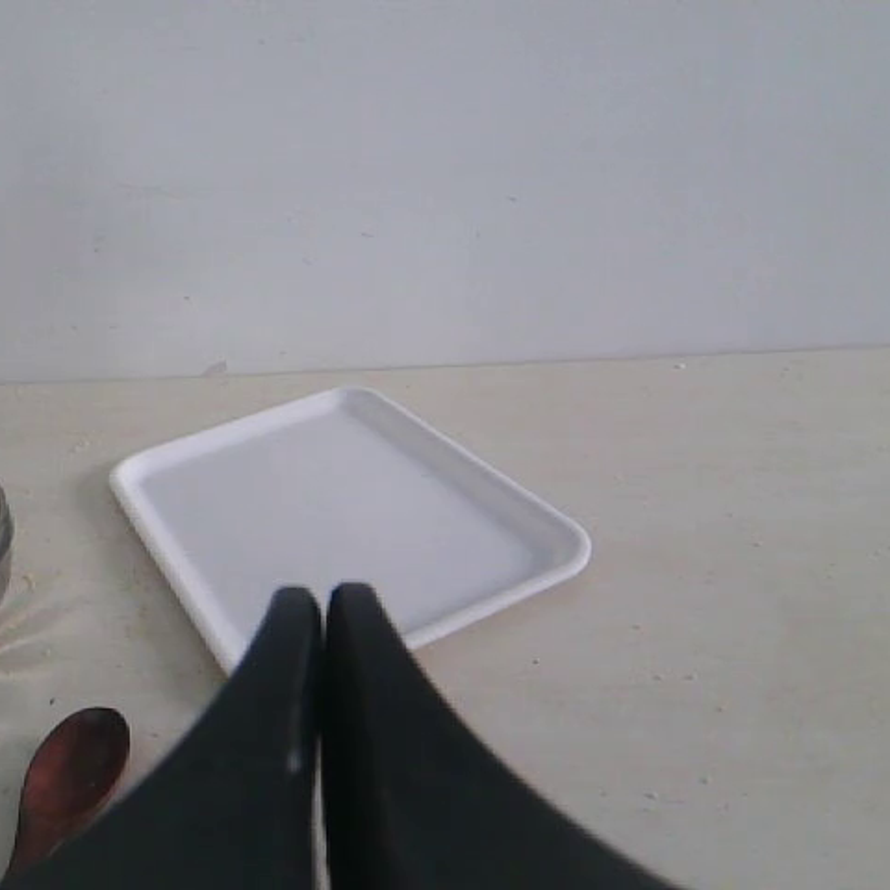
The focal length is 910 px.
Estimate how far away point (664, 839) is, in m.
0.323
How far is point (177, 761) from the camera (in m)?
0.076
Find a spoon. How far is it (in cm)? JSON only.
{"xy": [78, 764], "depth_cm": 37.6}
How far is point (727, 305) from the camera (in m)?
0.635
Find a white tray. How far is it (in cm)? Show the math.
Pixel: (325, 490)
Edges: (171, 584), (502, 475)
Size in the image = √((502 − 171)² + (584 − 475)²) = 348 px
Real size ≈ 19.8 cm
Distance from the camera = focal length × real size / size in the image = 910 × 19.8 / 348 = 51.8 cm
